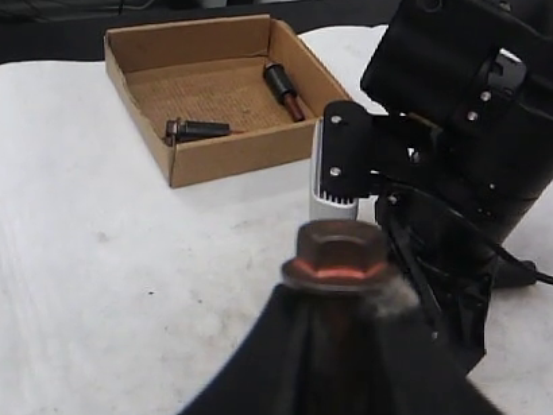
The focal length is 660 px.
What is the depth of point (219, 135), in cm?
50.2
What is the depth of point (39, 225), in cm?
42.3
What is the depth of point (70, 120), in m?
0.504
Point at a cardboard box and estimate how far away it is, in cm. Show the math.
Pixel: (184, 69)
Edge pixels: (129, 111), (326, 70)
Size in the image = √((326 - 129)² + (111 - 70)²) = 201 px
Real size ≈ 16.6 cm
Depth = focal length × real size / size in the image = 660 × 16.6 / 201 = 54.5 cm
